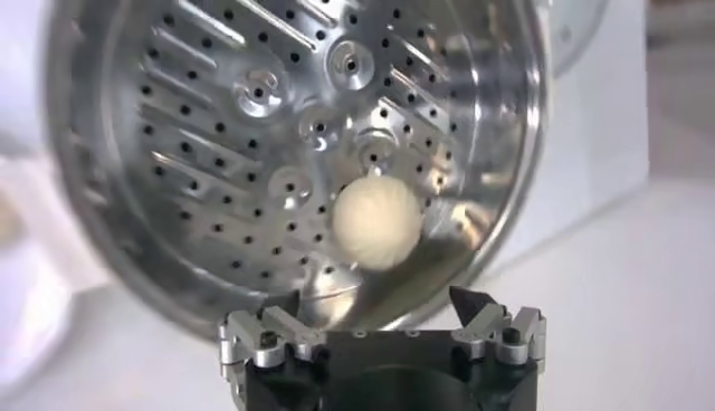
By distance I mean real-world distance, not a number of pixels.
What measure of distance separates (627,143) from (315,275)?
23.53 inches

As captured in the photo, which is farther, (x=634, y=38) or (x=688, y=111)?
(x=688, y=111)

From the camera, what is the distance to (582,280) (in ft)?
1.71

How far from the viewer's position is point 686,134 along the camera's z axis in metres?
0.78

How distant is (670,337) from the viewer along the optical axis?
410mm

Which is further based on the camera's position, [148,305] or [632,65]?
[632,65]

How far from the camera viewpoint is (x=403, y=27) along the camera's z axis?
283 mm

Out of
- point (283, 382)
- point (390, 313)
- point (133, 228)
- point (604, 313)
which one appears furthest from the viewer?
point (604, 313)

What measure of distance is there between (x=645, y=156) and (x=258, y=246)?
0.69 m

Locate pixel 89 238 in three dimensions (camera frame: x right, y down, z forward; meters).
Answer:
(-0.142, 0.014, 0.191)

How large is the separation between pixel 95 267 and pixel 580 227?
2.205 ft

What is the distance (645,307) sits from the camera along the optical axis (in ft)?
1.48

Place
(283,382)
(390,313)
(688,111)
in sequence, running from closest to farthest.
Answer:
1. (283,382)
2. (390,313)
3. (688,111)

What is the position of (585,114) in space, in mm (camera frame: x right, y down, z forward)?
(348, -151, 563)

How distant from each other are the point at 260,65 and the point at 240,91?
23 mm

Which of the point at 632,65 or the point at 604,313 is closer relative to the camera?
the point at 604,313

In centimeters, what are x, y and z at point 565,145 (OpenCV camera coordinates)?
(31.8, -10.3, 56.6)

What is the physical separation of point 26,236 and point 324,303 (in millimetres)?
298

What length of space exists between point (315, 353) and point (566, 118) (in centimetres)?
55.7

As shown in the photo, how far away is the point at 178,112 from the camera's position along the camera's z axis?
24.6 cm

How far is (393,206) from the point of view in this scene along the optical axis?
0.28 m

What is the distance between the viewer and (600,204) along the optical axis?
2.067 ft

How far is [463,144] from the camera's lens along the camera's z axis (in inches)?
12.51
